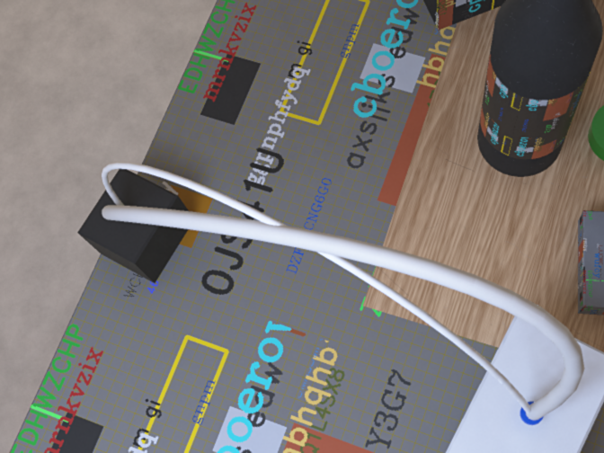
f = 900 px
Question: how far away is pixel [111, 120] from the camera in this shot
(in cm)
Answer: 176.2

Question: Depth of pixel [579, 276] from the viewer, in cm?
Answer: 75.8

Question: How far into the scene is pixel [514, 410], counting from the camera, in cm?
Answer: 62.0

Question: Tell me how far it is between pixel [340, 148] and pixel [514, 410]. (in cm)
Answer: 31.0

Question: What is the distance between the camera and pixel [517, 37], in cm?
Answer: 61.7

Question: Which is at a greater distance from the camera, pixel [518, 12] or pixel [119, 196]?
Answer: pixel [119, 196]

